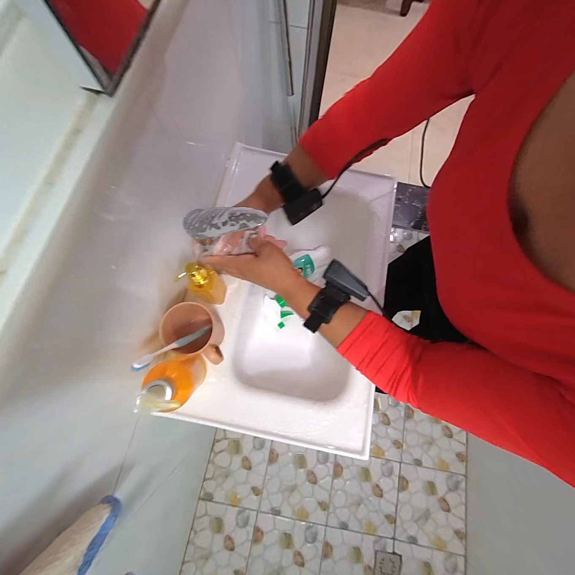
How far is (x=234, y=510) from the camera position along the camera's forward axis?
3.641 ft

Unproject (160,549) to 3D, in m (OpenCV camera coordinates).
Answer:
(-0.567, 1.172, 1.108)

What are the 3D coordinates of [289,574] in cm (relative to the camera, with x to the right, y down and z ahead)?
(1.0, 121.1, 104.8)

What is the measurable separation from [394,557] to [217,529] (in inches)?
30.23

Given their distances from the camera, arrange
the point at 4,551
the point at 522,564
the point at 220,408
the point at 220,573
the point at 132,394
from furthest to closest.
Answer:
the point at 220,573 > the point at 522,564 > the point at 220,408 > the point at 132,394 > the point at 4,551

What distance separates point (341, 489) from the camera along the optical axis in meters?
1.142

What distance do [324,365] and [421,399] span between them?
29.5cm

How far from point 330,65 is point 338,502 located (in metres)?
2.602

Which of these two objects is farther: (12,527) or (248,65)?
(248,65)

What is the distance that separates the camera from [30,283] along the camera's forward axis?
9.3 centimetres

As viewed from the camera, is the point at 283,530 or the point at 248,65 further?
the point at 283,530

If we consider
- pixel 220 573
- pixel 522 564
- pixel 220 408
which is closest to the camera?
pixel 220 408

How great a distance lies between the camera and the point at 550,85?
153 mm

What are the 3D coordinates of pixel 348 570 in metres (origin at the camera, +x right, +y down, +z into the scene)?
(0.258, 1.201, 1.051)

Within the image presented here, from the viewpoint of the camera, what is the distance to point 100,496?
358 mm

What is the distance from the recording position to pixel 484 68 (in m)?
0.192

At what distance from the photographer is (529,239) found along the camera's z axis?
0.184 m

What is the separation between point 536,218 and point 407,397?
0.234 metres

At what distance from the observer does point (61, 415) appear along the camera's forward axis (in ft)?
0.933

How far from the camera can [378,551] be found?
1062mm

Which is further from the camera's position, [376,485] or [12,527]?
[376,485]

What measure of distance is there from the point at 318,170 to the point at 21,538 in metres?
0.567

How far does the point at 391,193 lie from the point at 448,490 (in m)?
1.342
